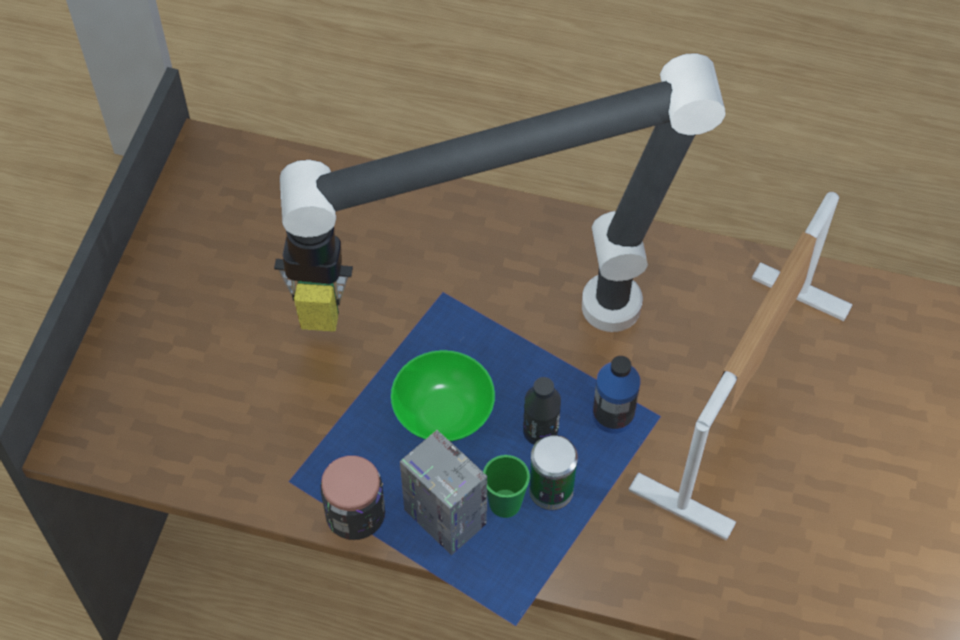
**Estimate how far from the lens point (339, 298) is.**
7.8 ft

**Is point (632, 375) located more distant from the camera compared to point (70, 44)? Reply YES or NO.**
NO

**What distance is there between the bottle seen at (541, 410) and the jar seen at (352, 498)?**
1.0 ft

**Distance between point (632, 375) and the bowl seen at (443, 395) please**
1.0 ft

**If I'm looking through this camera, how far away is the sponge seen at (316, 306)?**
7.8 ft

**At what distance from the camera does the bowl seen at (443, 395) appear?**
8.0 ft

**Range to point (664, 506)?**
7.6 ft

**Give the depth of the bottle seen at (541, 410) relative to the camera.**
7.6 ft

